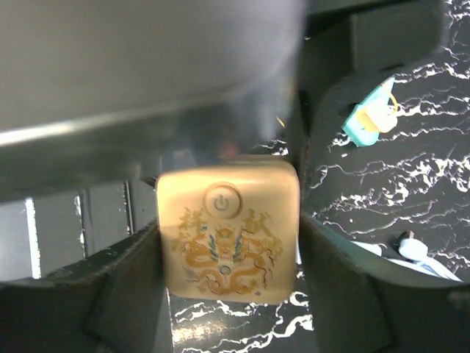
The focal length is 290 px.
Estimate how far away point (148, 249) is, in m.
0.102
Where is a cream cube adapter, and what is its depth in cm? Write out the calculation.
Location: (229, 217)
Opposite edges: (161, 231), (297, 231)
Span in the image = 297 - 161 = 136 px
Real span ≈ 5.5 cm
Distance = focal length * real span / span in the image = 290 * 5.5 / 136 = 11.7 cm
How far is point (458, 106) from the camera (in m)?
0.482
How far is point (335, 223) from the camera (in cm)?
44.5
